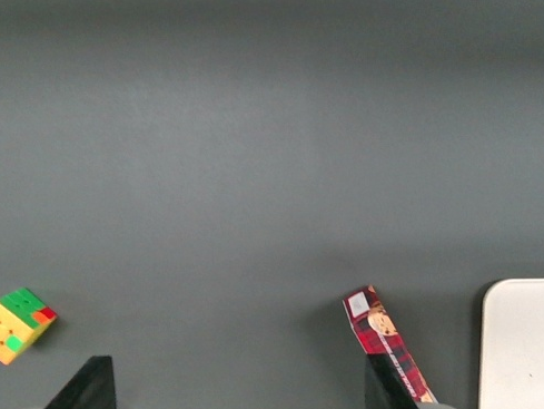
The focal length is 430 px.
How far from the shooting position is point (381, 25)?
0.51 metres

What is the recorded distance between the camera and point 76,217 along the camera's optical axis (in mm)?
537

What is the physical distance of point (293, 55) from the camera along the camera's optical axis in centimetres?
51.5

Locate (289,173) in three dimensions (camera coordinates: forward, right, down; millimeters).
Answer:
(528, 22, -38)

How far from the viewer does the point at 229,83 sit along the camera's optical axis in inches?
20.44

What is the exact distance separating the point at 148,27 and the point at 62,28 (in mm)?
103

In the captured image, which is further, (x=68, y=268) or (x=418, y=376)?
(x=68, y=268)

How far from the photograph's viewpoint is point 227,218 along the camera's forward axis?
534mm

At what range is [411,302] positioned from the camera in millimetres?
539

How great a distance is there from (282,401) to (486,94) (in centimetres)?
45.8

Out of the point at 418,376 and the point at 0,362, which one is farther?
the point at 0,362

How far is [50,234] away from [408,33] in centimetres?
50.1

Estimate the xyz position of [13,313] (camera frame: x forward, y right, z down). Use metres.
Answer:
(0.510, -0.311, 0.131)

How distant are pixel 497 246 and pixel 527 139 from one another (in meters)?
0.13

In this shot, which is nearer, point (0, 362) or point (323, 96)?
point (323, 96)

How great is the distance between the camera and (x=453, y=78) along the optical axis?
515 millimetres

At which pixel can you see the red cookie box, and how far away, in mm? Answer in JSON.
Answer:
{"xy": [391, 346], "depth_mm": 451}

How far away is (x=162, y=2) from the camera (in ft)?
1.68
